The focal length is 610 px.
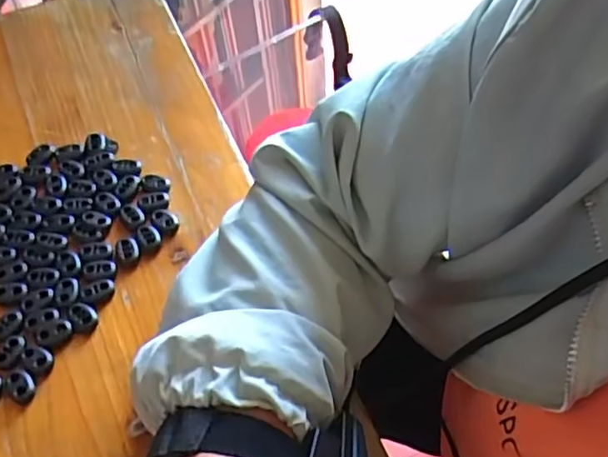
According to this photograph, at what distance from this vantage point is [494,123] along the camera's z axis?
0.773ft

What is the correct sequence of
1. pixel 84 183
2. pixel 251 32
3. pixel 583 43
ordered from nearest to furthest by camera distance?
pixel 583 43
pixel 84 183
pixel 251 32

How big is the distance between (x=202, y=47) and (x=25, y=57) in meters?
0.35

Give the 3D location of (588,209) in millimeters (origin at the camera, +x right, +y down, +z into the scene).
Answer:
(108, -7, 232)

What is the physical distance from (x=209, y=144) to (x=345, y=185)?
197 millimetres

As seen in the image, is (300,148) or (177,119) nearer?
(300,148)

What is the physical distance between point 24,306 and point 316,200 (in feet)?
0.67

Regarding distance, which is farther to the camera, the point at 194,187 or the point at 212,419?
the point at 194,187

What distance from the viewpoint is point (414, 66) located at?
0.29 metres

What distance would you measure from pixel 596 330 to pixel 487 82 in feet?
0.33

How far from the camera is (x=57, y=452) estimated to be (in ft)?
1.10

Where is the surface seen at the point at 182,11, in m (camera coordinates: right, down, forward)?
(-0.155, -0.275, 0.833)

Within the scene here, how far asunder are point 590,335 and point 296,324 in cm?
12.9

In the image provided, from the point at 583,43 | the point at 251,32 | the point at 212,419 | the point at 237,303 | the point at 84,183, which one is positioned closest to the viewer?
the point at 583,43

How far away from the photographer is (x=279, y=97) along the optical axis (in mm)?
902

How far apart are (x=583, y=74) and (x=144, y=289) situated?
288 millimetres

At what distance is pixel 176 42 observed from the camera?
1.822 feet

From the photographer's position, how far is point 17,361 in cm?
36.6

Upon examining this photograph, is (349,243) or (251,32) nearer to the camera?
(349,243)

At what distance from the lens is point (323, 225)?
32.1cm

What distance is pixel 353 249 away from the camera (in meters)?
0.33

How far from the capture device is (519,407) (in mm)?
266

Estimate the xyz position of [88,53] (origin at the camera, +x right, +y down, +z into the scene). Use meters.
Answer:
(-0.182, -0.145, 0.547)
